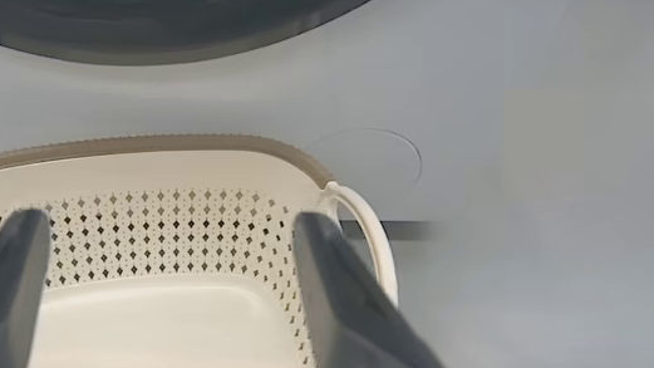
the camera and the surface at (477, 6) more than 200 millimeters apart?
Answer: Yes.
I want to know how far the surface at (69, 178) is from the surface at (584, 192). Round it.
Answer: 53 centimeters.
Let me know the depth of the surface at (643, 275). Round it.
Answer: 64 centimeters.
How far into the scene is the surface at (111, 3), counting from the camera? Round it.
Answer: 32 centimeters.
